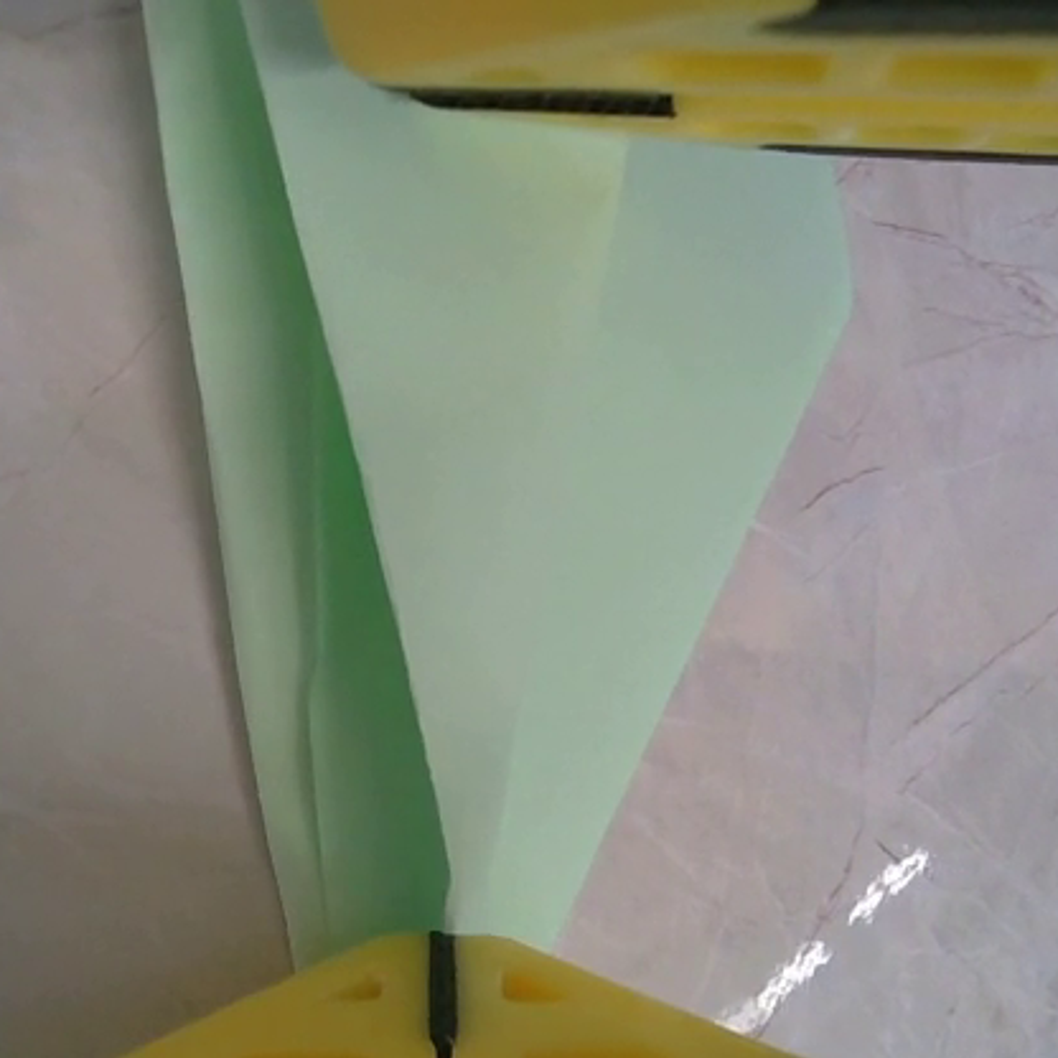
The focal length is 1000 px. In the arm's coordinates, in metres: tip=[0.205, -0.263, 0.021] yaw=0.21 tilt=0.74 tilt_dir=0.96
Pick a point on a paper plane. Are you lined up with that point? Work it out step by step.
Paper plane: at (527, 509)
Going straight down, the gripper lands at: (404, 971)
Gap right in the picture ≈ 0.015 m
Gap up in the picture ≈ 0.046 m
Picture right, in the arm's axes = (cos(yaw), sin(yaw)) = (cos(0.21), sin(0.21)) = (0.978, 0.208)
Picture up, in the arm's axes = (-sin(yaw), cos(yaw)) = (-0.208, 0.978)
Move = gap right * picture right + gap up * picture up = 0.015 * (0.978, 0.208) + 0.046 * (-0.208, 0.978) = (0.005, 0.048) m
Goal = tip + move = (0.205, -0.263) + (0.005, 0.048) = (0.210, -0.215) m
Distance to move = sqrt(0.005^2 + 0.048^2) = 0.048 m
Lined up (within 0.02 m)? 0.048 >= 0.02, so no
